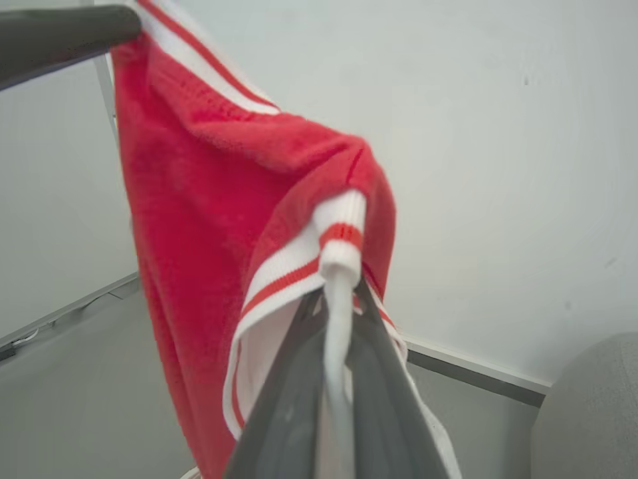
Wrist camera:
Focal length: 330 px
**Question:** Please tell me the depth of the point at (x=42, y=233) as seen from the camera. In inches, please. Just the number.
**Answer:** 30

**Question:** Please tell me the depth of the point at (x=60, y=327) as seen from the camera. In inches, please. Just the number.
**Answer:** 35

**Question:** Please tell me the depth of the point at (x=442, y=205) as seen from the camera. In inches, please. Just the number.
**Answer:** 22

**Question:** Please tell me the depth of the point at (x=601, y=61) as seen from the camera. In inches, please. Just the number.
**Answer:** 15

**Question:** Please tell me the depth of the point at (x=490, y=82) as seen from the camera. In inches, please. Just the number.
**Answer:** 18

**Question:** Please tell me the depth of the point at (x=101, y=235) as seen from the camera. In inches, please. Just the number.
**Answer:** 35

